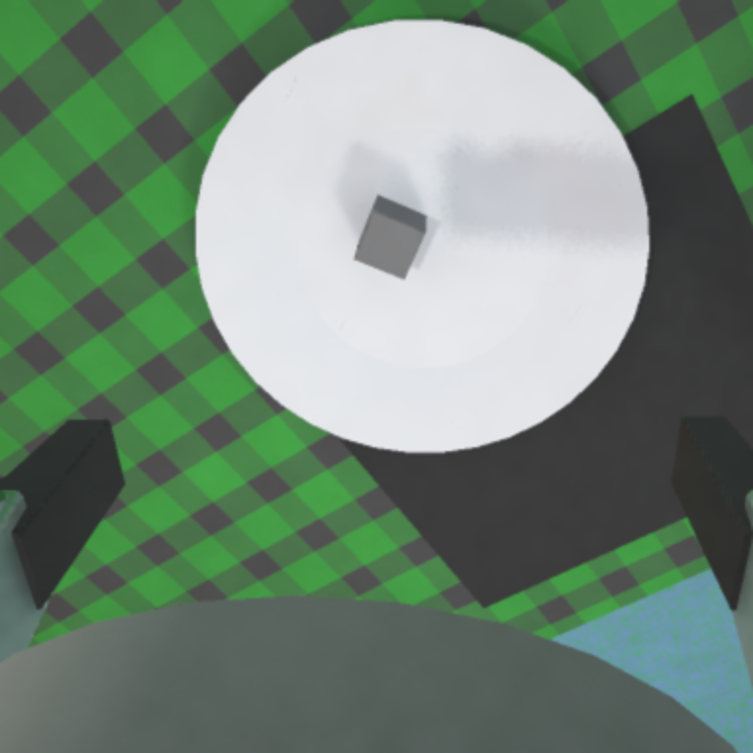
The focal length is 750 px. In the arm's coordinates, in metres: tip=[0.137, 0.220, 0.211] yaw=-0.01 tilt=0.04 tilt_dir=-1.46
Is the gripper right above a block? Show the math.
Block: at (391, 238)
Going straight down, the gripper lands at: (426, 128)
Offset right in the picture ≈ -0.018 m
Offset up in the picture ≈ -0.048 m
Picture right, in the arm's axes = (cos(yaw), sin(yaw)) = (cos(-0.01), sin(-0.01)) = (1.000, -0.010)
Picture up, in the arm's axes = (-sin(yaw), cos(yaw)) = (0.010, 1.000)
Move = offset right × picture right + offset up × picture up = -0.018 × (1.000, -0.010) + (-0.048) × (0.010, 1.000) = (-0.018, -0.048) m
New position = tip + move = (0.137, 0.220) + (-0.018, -0.048) = (0.119, 0.172) m
Distance to move = √((-0.018)² + (-0.048)²) = 0.051 m
Lined up (within 0.02 m)? 0.051 ≥ 0.02, so no
